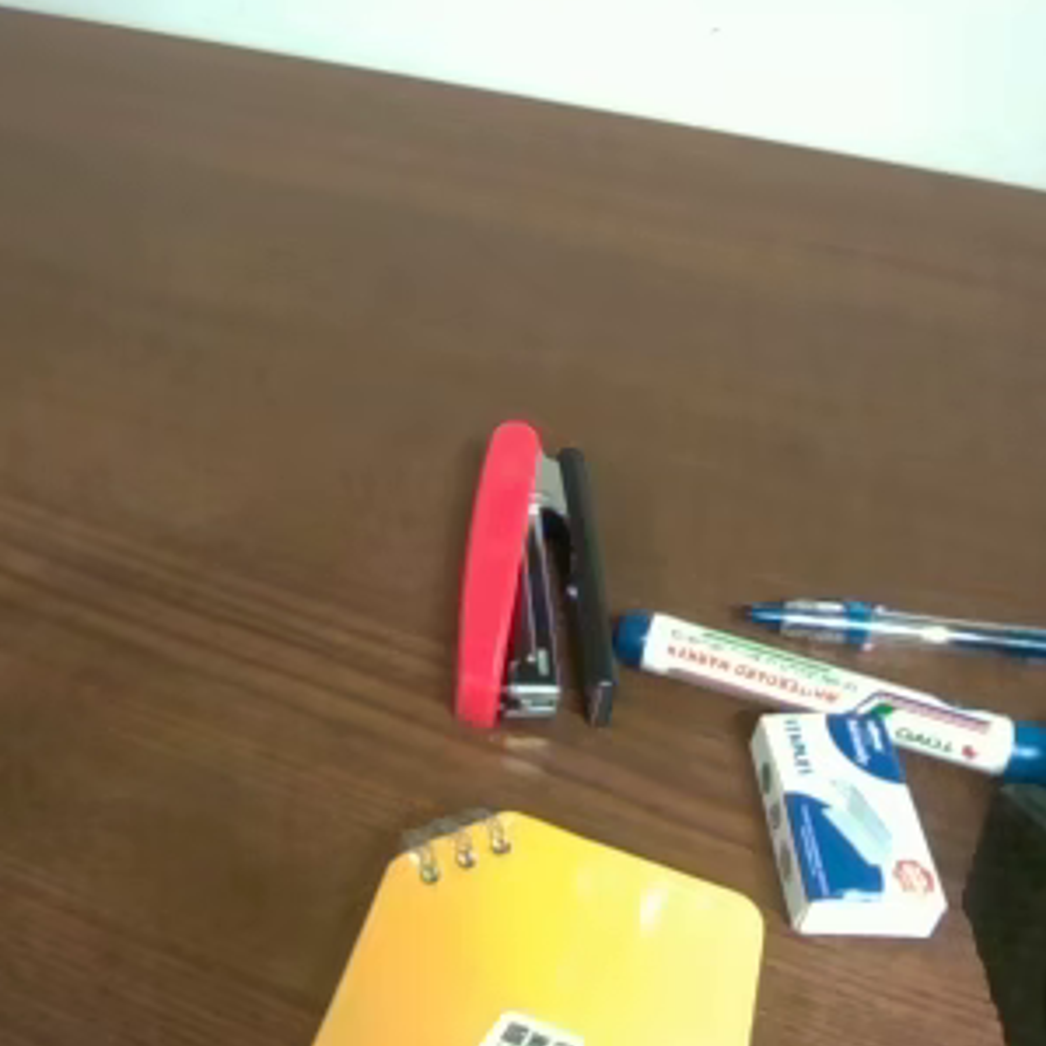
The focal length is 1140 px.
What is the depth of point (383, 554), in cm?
34.2
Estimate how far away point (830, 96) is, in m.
0.572
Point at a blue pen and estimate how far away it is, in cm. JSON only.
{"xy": [844, 624], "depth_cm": 31.8}
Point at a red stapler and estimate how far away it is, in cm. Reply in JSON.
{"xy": [533, 536], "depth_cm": 32.3}
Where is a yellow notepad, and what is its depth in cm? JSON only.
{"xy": [540, 942], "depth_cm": 23.5}
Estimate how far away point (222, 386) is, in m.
0.404
